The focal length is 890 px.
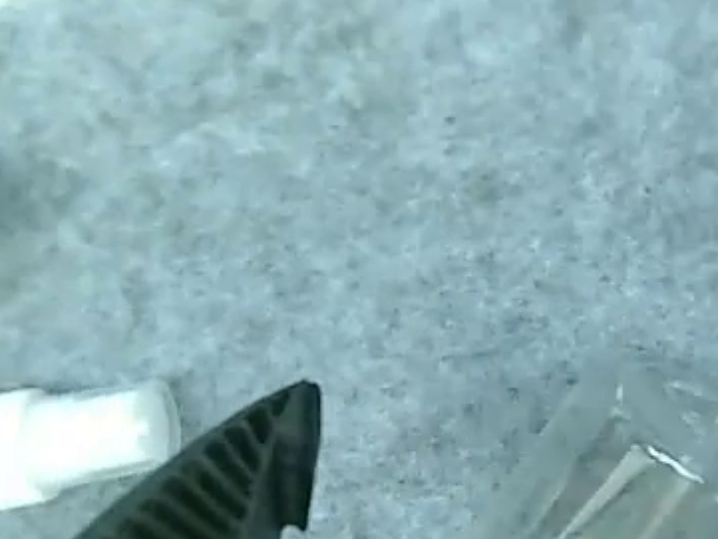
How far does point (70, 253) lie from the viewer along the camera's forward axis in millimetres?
168

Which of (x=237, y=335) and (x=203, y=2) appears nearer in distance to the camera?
(x=203, y=2)

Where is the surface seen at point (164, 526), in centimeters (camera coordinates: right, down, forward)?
(-2.1, 2.8, 9.8)

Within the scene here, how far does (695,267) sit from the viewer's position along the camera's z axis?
16.1cm

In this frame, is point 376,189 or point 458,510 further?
point 458,510

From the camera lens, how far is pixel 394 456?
0.183m

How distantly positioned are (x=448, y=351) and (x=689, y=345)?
0.149 ft

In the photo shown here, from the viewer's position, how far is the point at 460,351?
0.172 meters

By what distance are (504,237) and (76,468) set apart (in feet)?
0.295

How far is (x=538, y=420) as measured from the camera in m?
0.178

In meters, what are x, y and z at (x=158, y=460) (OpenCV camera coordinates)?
(-0.039, 0.037, 0.176)

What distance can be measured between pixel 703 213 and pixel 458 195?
43 millimetres

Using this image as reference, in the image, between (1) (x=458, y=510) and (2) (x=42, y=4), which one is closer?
(2) (x=42, y=4)

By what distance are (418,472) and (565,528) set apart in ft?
0.112

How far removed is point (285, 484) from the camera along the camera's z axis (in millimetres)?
115

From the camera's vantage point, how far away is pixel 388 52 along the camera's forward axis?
147mm

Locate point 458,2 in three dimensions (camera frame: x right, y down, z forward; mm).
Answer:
(16, -43, 142)

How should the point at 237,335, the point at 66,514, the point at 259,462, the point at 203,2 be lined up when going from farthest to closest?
the point at 66,514 > the point at 237,335 > the point at 203,2 > the point at 259,462

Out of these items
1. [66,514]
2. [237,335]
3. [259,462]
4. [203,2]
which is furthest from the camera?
[66,514]

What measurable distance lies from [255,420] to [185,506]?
0.061 ft

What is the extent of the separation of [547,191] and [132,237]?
0.248ft

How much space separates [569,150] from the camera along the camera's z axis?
0.152 metres

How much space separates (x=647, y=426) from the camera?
0.177 metres
